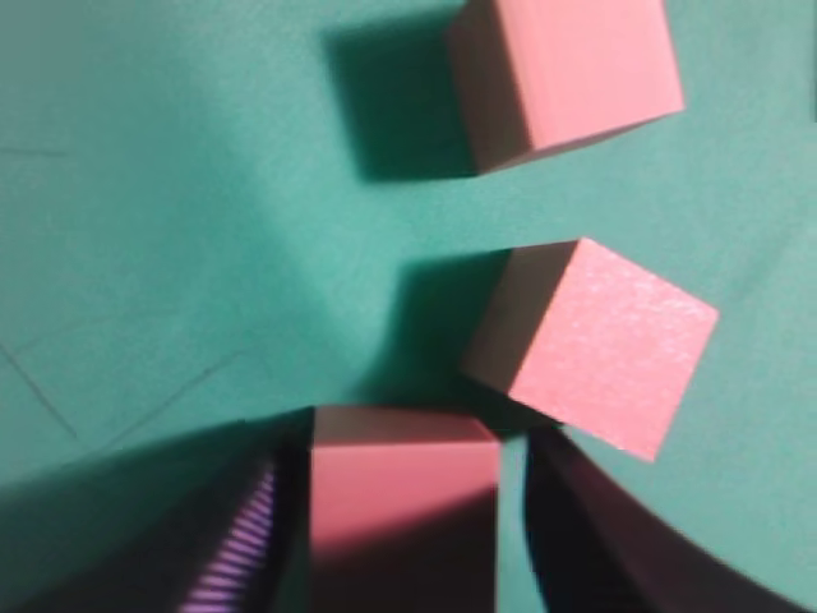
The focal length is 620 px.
The cube near <585, 337> is approximately 4 cm in width.
